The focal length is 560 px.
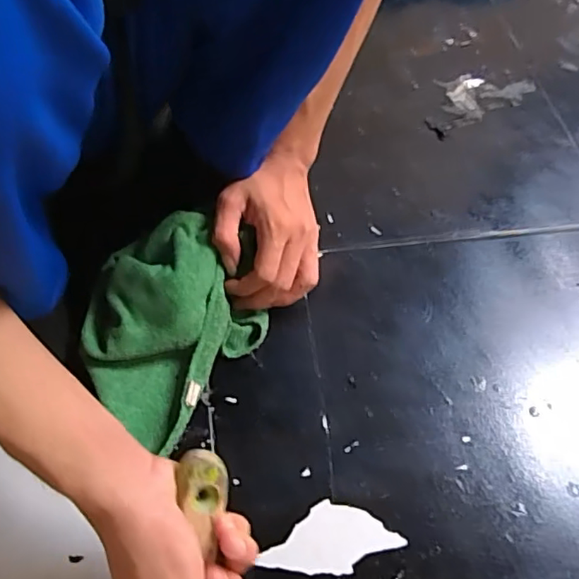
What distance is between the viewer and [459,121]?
0.697 meters

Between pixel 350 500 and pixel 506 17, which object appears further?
pixel 506 17

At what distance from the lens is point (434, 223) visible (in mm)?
613

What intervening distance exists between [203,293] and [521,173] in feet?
1.247

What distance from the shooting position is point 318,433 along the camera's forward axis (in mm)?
473

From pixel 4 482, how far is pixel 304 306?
1.006 ft

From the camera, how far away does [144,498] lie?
302 mm

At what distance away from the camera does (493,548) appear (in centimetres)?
43.9

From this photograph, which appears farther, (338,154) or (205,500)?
(338,154)

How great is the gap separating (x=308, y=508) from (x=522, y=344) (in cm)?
24.2

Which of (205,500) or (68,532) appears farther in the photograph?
(68,532)

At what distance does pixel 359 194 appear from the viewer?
616mm

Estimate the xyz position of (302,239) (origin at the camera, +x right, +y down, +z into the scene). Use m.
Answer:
(0.007, -0.043, 0.496)

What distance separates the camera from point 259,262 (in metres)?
0.479

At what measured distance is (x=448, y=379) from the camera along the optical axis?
0.515 metres

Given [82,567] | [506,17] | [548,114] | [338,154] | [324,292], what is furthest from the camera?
[506,17]

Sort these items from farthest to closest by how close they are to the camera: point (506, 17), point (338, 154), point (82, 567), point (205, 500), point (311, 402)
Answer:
point (506, 17) > point (338, 154) > point (311, 402) > point (82, 567) > point (205, 500)

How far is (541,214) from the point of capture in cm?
62.7

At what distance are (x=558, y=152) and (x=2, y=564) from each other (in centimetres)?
67.3

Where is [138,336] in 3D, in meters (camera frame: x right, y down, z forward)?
(-0.134, 0.041, 0.471)

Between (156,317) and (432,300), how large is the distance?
0.259 metres

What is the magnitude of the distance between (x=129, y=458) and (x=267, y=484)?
160mm

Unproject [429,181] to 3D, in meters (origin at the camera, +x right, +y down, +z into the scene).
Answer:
(0.144, -0.115, 0.650)
